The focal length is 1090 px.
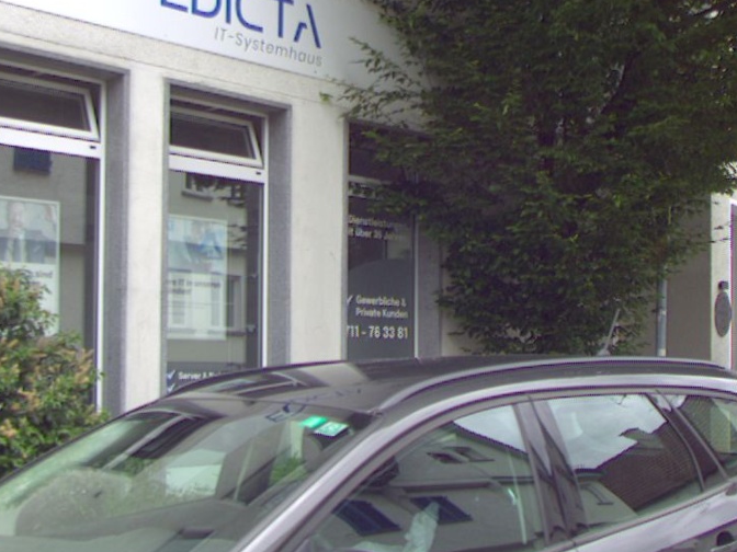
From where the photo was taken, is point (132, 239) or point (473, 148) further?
point (473, 148)

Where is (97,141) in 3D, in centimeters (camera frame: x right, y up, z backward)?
(-177, 84, -701)

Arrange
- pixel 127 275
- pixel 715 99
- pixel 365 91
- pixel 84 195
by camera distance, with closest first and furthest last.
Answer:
pixel 127 275 → pixel 715 99 → pixel 365 91 → pixel 84 195

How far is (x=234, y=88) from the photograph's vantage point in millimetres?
7556

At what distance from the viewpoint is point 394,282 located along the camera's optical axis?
8871 millimetres

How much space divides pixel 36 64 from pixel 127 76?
570 millimetres

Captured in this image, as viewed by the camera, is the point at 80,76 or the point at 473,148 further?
the point at 473,148

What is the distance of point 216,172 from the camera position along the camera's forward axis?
25.1 ft

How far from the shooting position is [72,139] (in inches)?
270

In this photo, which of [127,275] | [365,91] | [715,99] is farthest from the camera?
[365,91]

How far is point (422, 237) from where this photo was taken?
9.10m

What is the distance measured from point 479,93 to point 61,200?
3.46 m

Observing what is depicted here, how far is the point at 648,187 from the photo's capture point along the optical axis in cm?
798

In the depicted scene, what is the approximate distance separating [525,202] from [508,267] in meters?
0.53

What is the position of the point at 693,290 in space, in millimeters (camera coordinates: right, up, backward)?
(3558, -164, -12230)

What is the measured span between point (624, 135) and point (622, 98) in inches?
16.6

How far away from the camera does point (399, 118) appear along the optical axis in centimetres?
856

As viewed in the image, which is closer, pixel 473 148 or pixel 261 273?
pixel 261 273

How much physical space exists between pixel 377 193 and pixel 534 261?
55.0 inches

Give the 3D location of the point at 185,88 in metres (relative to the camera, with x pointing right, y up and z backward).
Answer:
(-1.24, 1.22, -7.34)

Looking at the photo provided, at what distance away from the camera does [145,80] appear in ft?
23.2

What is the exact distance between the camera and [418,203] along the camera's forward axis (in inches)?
337

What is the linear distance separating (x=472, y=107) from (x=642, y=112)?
1.46 m
